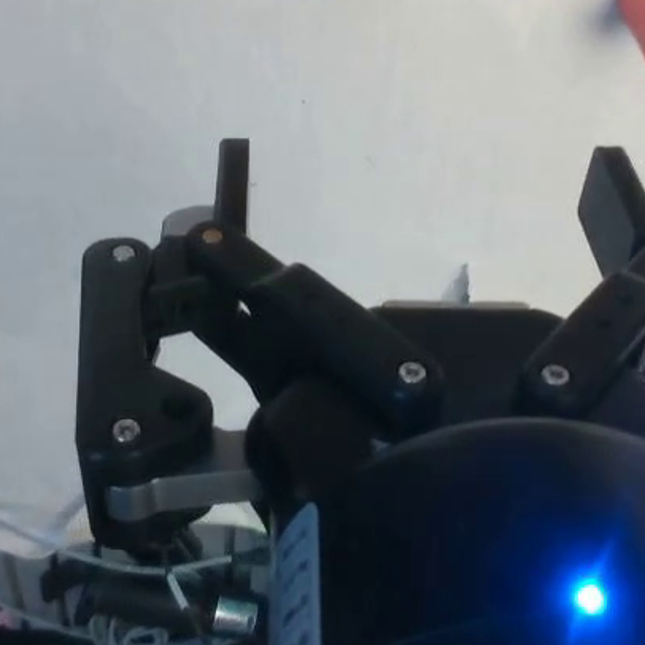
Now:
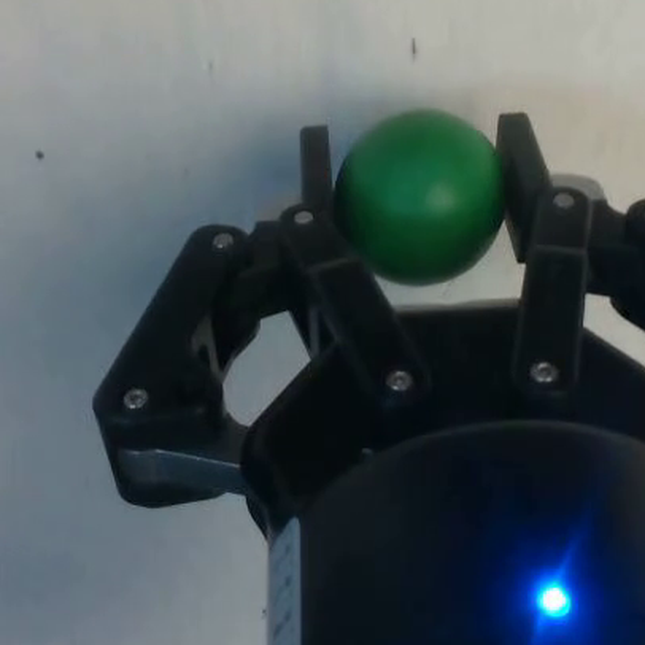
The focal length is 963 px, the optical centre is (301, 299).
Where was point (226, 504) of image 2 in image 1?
[227, 101]
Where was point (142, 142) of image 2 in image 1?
out of view
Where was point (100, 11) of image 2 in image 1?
out of view
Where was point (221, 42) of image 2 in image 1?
out of view
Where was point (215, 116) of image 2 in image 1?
out of view
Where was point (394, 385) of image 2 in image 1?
moved
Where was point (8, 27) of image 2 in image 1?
out of view
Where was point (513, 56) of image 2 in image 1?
out of view
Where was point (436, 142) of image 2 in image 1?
out of view
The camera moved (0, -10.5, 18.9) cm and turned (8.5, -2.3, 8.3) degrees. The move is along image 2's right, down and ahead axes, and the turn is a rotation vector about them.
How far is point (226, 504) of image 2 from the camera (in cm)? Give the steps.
In image 1: (227, 101)
Lens distortion: small
Corrected for the turn = (227, 101) rotated by (-8.5, 2.3, -8.3) degrees = (250, 256)
Disparity in y = 256 - 504 = -248 px
Pixels from centre = 256 - 299 = -43 px
Depth = (focal length × move down - pixels from centre × move ahead) / disparity = (963 × (-10.5) - (-43) × 18.9) / (-248) = (-10111.5 - (-812.7)) / (-248) = -9298.8 / (-248) = 37.5 cm
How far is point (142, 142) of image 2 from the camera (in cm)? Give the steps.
In image 1: out of view, so can't triangulate
Estimated depth ≈ 28.5 cm
